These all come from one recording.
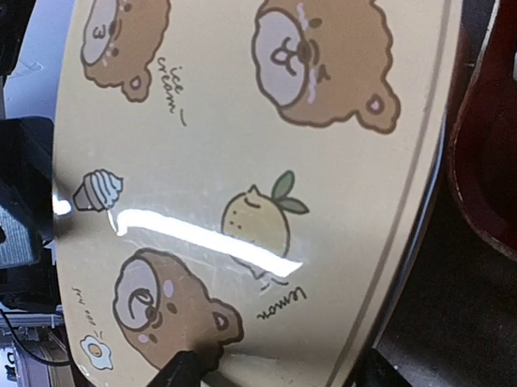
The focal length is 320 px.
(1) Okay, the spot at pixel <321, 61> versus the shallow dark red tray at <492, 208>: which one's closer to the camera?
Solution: the spot at pixel <321, 61>
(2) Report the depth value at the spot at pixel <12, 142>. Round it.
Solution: 13 cm
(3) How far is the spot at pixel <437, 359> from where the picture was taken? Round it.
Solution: 10 cm
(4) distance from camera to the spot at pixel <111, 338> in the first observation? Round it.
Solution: 11 cm
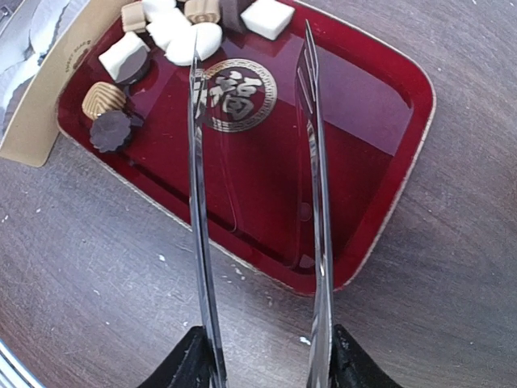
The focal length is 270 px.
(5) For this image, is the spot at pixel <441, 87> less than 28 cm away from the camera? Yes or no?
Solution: yes
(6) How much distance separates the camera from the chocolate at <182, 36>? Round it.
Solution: 16 cm
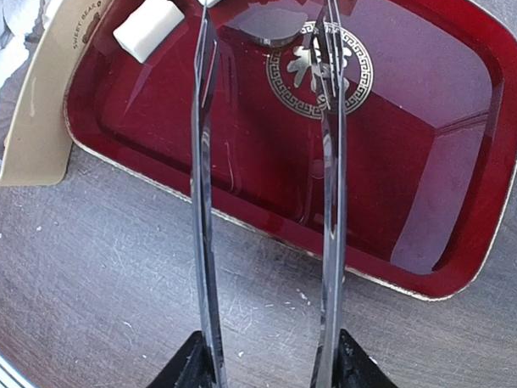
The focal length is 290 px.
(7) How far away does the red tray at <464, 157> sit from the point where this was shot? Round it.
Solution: 13 cm
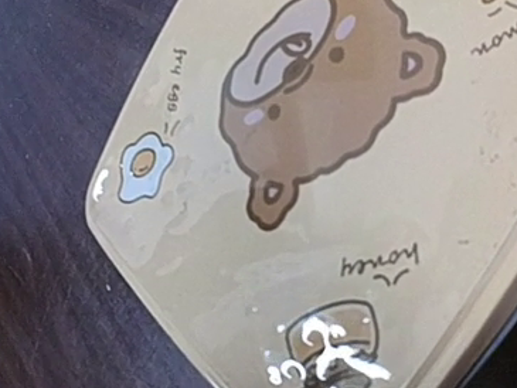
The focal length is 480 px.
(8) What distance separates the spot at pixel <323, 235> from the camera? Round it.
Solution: 10 cm
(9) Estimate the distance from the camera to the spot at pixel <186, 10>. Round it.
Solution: 13 cm
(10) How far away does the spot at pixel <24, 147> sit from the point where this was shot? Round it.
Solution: 28 cm
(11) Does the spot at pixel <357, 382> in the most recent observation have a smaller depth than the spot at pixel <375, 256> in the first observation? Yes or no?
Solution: no
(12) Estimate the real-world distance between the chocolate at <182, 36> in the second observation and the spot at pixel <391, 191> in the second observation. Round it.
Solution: 17 cm
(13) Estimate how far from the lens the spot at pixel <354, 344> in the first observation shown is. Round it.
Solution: 7 cm
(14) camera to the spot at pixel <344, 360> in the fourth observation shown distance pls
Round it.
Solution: 9 cm
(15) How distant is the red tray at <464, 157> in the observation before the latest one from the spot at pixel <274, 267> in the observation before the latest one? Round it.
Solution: 12 cm
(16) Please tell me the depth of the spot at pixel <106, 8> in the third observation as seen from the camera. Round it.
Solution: 12 cm
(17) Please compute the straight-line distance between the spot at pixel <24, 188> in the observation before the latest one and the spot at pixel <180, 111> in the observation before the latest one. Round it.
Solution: 13 cm
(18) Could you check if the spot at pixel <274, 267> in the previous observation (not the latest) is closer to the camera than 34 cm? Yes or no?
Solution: yes
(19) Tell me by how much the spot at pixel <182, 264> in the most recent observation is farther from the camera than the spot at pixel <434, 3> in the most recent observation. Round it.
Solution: 3 cm
